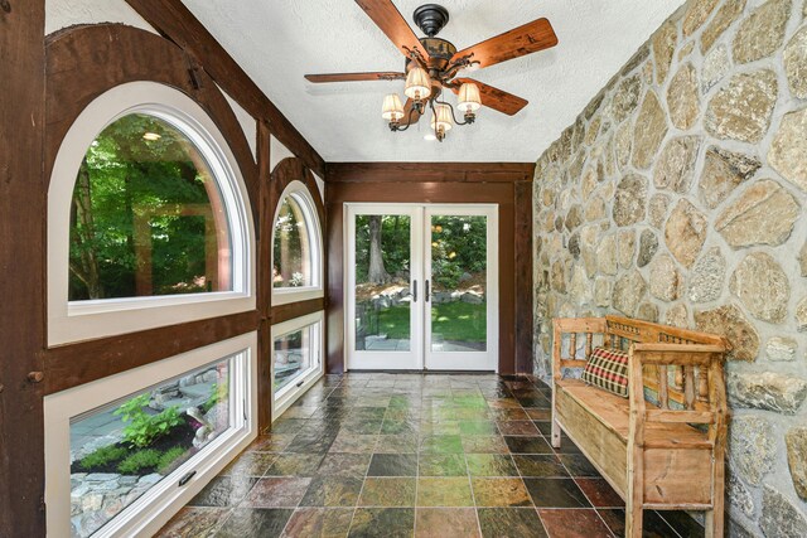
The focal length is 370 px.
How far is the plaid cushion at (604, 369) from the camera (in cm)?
241.0
